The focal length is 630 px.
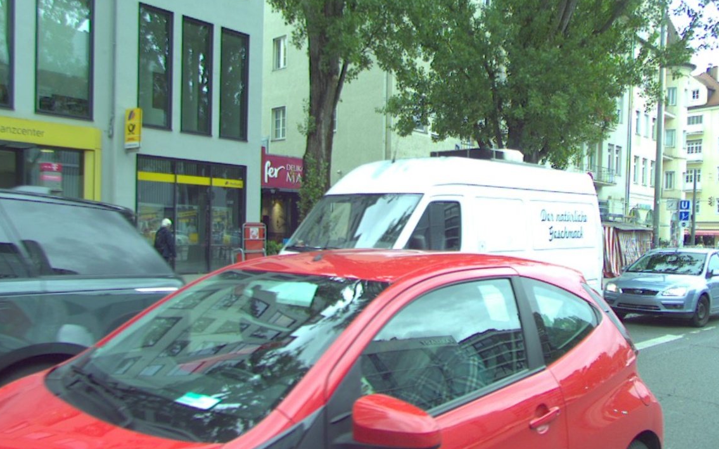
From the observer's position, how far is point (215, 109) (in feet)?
66.3

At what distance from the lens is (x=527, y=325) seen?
790 centimetres

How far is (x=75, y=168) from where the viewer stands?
18979 millimetres

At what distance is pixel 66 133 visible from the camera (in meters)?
16.7

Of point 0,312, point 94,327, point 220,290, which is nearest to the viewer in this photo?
point 220,290

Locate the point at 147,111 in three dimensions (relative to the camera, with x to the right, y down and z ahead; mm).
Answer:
(-6971, -3556, 20293)

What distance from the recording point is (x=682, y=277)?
12338mm

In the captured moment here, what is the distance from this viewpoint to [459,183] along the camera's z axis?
275 inches

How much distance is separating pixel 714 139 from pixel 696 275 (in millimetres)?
77631

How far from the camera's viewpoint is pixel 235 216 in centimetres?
2213

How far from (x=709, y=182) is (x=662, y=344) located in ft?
264

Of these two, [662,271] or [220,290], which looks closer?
[220,290]

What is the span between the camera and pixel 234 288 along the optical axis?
2979mm

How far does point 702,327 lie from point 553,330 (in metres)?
4.89

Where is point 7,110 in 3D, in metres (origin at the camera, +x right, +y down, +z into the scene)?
(-9.09, -2.84, 15.78)

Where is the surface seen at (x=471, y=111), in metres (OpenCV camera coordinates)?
(2.58, -2.52, 14.94)

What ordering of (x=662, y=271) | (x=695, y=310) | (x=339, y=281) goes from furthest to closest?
(x=662, y=271) > (x=695, y=310) > (x=339, y=281)

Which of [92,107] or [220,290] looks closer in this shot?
[220,290]

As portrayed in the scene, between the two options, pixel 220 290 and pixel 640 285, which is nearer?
pixel 220 290

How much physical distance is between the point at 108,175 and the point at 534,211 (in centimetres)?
1362

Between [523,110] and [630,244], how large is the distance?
1182 cm

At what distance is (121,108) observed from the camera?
17.8 meters

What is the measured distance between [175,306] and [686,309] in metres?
11.4
